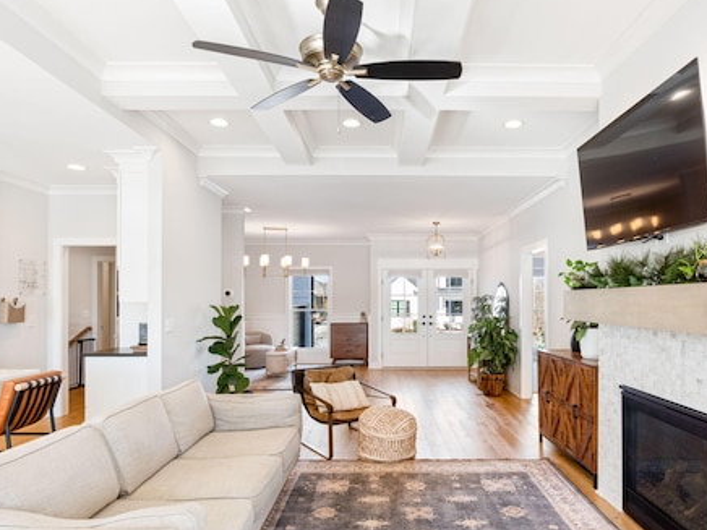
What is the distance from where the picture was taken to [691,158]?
216 centimetres

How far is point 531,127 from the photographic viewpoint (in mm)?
4194

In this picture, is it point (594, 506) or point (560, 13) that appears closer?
point (560, 13)

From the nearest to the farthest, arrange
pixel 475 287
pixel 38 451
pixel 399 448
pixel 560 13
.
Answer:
pixel 38 451, pixel 560 13, pixel 399 448, pixel 475 287

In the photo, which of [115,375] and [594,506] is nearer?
[594,506]

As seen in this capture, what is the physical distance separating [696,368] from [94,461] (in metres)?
2.78

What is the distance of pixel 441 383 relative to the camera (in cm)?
801

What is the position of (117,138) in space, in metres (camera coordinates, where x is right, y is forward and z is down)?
(-1.77, 4.06, -0.95)

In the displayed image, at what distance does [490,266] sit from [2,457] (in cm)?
757

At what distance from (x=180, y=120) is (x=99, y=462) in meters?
2.90

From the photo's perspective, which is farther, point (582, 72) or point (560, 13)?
point (582, 72)

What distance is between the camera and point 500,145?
15.5 ft

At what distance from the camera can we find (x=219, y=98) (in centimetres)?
346

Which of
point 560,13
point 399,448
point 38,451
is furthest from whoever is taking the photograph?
point 399,448

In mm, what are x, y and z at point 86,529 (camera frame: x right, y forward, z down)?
(-842, 1669, 842)

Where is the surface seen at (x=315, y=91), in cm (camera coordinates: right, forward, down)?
(-23, 334, -110)

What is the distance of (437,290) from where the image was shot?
9942 mm

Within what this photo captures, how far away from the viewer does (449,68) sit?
2.28m

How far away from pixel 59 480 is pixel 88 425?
1.47 ft

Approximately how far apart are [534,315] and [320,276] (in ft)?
17.7

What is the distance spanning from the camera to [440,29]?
8.43ft

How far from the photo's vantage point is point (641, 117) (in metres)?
2.48

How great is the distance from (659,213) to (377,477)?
8.45 feet
